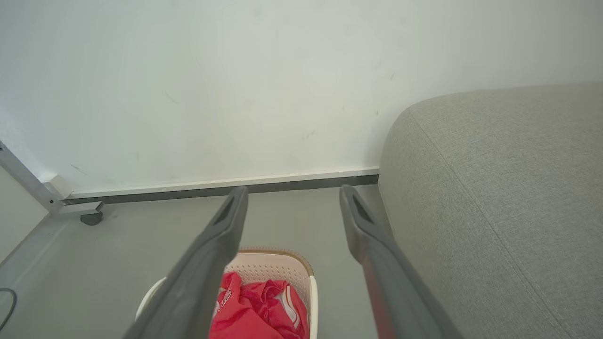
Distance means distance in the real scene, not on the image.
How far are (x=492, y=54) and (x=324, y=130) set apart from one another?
42.4 cm

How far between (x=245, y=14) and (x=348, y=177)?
0.512 meters

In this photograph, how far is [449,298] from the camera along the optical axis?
0.862 ft

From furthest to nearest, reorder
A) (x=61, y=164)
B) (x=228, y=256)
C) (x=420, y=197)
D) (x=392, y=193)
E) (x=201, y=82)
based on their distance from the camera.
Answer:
1. (x=61, y=164)
2. (x=201, y=82)
3. (x=392, y=193)
4. (x=420, y=197)
5. (x=228, y=256)

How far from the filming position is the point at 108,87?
1.911 feet

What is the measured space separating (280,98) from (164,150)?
395 millimetres

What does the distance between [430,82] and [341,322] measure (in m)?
0.573

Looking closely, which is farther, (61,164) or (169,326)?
(61,164)

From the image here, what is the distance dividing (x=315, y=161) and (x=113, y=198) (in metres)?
0.734

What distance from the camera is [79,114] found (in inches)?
24.66

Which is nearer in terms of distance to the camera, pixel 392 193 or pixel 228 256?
pixel 228 256

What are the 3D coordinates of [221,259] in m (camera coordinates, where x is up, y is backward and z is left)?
(-0.032, -0.079, 0.028)

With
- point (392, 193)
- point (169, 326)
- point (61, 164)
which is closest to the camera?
point (169, 326)

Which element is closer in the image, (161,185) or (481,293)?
(481,293)

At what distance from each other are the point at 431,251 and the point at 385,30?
0.451m

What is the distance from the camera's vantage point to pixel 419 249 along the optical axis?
0.349m

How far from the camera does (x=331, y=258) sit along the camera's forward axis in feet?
1.829

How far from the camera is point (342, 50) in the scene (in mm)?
520

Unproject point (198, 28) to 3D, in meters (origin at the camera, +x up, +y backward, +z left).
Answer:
(0.310, -0.500, 0.228)

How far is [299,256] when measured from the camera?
16.62 inches

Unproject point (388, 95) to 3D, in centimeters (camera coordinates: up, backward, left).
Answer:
(18.2, -57.6, -21.7)

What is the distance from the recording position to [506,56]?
1.672 feet

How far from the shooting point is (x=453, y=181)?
305mm
